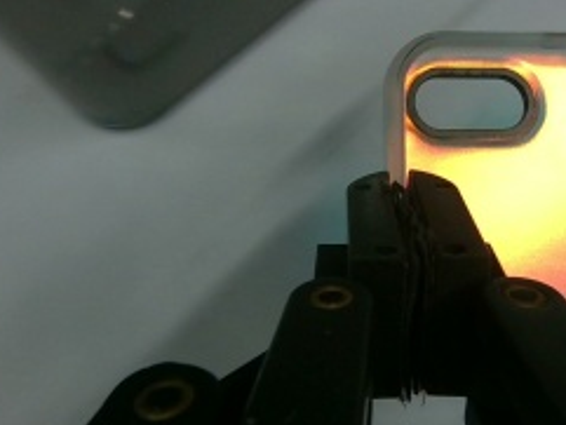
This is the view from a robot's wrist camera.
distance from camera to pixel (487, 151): 0.098 m
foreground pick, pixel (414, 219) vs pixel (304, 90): Pixel (414, 219)
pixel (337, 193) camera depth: 0.153 m
